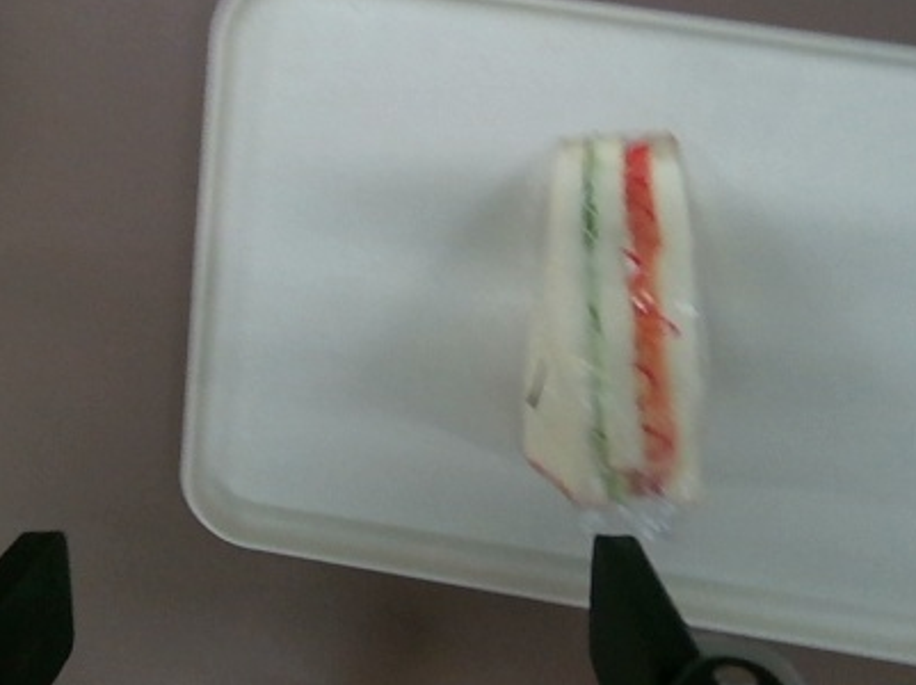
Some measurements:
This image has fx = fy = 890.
What's the along-axis gap between the gripper tips and the sandwich at [620, 323], in metres? Round it.
0.16 m

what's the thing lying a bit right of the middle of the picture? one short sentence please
it's a sandwich with a red layer and a green layer.

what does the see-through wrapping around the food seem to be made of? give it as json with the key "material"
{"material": "plastic"}

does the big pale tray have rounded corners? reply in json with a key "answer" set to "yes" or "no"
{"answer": "yes"}

Shift needed to aim at the sandwich at [620, 323], excluding any forward motion, in metres? Round it.
right 0.09 m and up 0.00 m

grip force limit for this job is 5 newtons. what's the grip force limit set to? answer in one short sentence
the grip force limit is 5 newtons.

